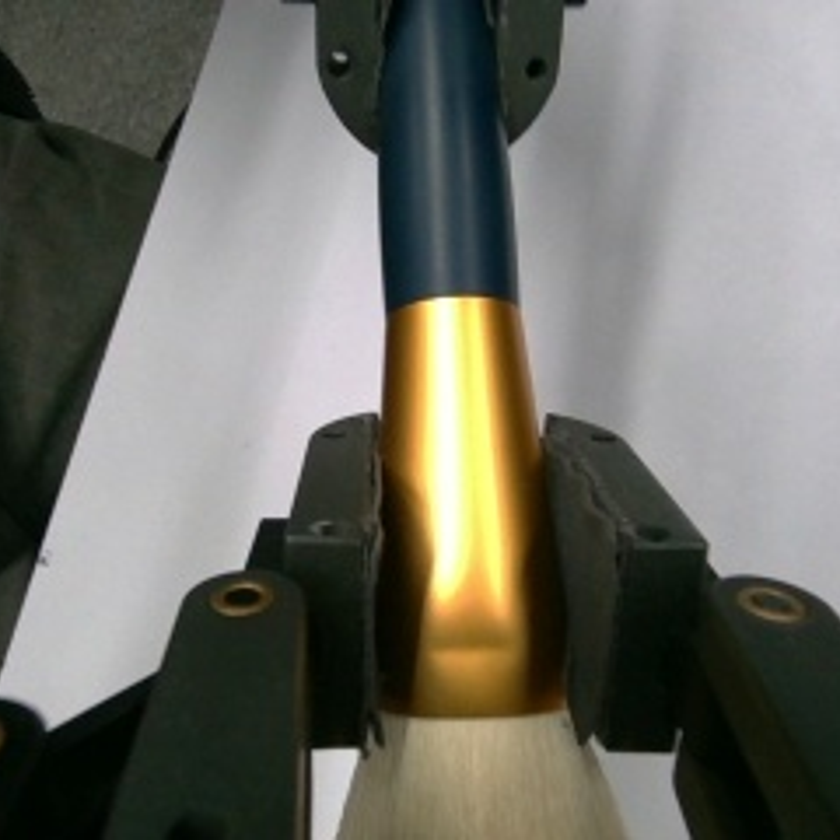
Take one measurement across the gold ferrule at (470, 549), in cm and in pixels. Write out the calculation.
Actual size ≈ 5.3 cm
Edge pixels: (470, 299), (470, 715)
Apparent size = 715 - 299 = 416 px
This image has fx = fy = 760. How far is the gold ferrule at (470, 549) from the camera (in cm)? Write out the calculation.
Depth = focal length × actual size / apparent size = 760 × 5.3 / 416 = 9.7 cm
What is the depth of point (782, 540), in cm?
19.2
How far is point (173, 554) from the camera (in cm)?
19.1
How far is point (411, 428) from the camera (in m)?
0.100
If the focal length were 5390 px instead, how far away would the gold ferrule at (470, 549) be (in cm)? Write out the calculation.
Depth = focal length × actual size / apparent size = 5390 × 5.3 / 416 = 68.7 cm
